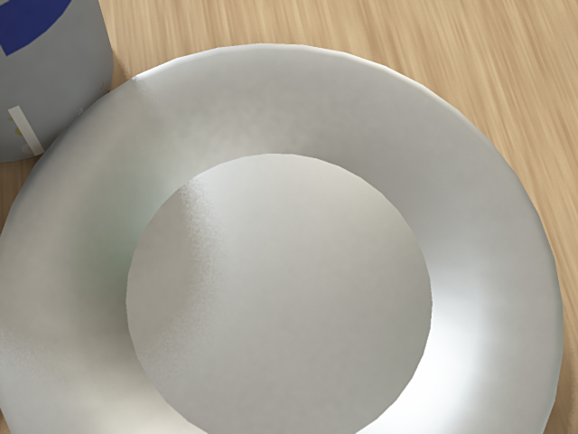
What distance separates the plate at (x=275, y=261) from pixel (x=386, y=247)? 4.0 centimetres
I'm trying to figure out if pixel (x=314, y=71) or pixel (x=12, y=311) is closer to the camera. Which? Pixel (x=12, y=311)
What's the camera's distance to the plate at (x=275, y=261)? 22.6 centimetres
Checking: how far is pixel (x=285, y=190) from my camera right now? 23.7 centimetres
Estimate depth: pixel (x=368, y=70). 24.4 centimetres
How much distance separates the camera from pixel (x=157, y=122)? 23.3 centimetres
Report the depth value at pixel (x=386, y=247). 23.1 centimetres
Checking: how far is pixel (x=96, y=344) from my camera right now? 20.6 centimetres
